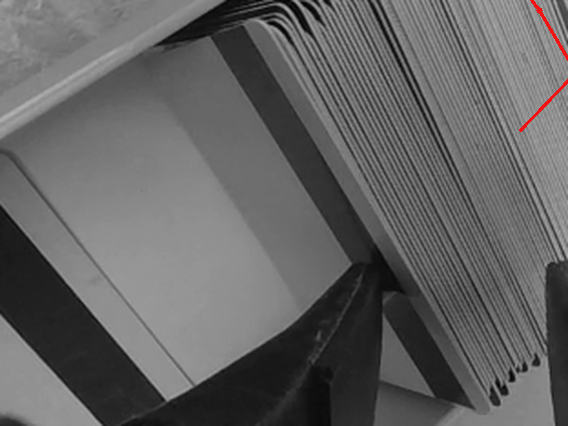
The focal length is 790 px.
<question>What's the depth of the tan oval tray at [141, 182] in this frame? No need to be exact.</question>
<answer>176 millimeters</answer>
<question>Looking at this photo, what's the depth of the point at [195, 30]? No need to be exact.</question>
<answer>144 millimeters</answer>
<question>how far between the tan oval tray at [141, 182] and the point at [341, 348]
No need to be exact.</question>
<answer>85 millimeters</answer>
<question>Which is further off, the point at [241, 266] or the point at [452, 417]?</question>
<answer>The point at [452, 417]</answer>
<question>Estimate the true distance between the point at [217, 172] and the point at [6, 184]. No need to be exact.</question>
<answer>40 millimeters</answer>
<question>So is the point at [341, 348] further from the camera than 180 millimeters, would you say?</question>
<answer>No</answer>
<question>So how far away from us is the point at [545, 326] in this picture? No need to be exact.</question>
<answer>154 millimeters</answer>
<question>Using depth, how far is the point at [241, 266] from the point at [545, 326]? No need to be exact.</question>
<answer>70 millimeters</answer>
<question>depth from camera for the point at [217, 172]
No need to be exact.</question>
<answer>177 millimeters</answer>
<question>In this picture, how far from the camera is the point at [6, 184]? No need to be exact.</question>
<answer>167 millimeters</answer>
